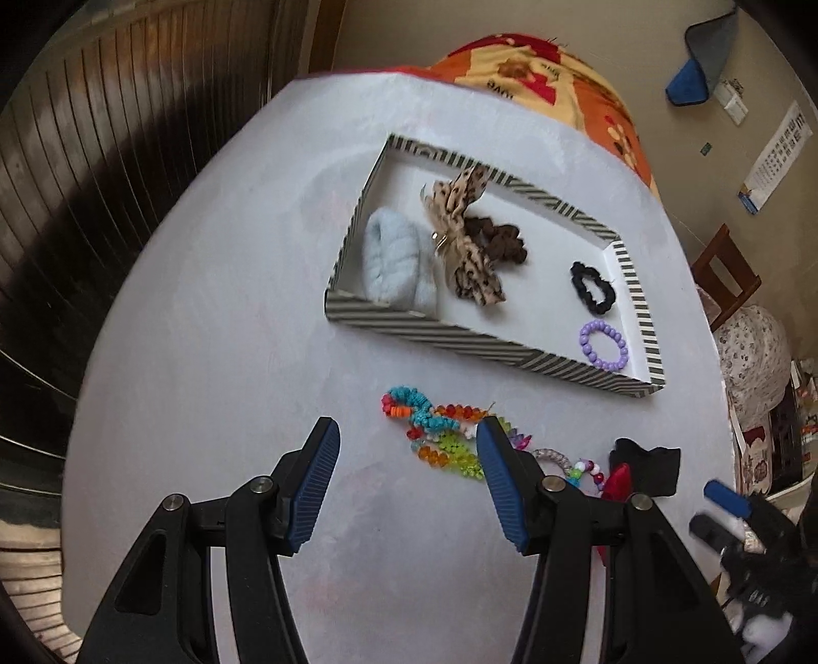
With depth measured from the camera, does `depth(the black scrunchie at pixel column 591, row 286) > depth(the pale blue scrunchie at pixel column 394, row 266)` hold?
yes
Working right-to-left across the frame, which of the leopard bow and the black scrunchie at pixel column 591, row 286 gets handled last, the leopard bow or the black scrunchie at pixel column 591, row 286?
the leopard bow
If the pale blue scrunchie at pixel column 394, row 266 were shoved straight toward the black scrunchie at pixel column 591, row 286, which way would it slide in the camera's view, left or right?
right
